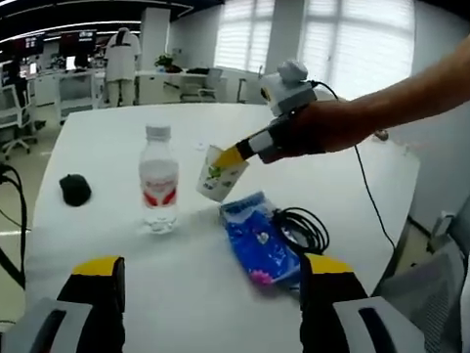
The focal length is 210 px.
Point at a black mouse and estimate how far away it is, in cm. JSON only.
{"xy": [75, 189], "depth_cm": 34.1}
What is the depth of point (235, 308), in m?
0.223
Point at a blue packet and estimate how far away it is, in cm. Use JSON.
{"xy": [269, 262], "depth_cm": 26.9}
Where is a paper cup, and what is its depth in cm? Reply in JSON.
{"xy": [217, 181], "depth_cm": 33.4}
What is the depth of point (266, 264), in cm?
26.7
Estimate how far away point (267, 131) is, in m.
0.272
